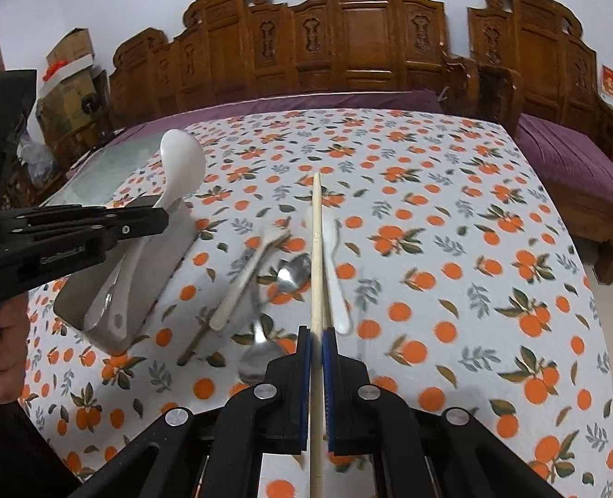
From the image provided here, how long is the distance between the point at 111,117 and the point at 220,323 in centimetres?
216.9

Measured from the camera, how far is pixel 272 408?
0.239ft

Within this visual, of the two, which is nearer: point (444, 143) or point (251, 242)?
point (251, 242)

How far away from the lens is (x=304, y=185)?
0.40 metres

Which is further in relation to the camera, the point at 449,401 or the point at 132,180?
the point at 132,180

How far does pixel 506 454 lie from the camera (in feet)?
0.14

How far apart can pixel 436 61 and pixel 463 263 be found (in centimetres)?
112.0

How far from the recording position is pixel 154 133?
1.22 m

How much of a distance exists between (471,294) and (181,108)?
170.7 centimetres

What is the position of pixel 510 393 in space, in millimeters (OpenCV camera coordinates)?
(164, 114, 161)

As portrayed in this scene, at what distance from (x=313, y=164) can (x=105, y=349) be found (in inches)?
15.16

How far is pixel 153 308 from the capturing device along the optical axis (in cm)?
28.1

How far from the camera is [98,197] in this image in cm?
55.8

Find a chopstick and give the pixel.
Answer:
(317,251)

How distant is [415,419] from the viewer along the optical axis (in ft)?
0.21

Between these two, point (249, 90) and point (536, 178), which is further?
point (249, 90)

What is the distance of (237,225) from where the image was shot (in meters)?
0.36

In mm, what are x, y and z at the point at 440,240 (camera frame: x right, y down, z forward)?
(147, -11, 287)
